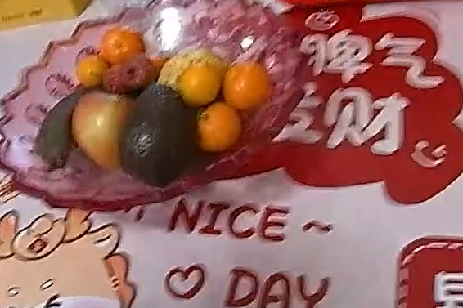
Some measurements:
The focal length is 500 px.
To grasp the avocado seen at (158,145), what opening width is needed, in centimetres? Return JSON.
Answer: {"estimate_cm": 5.5}
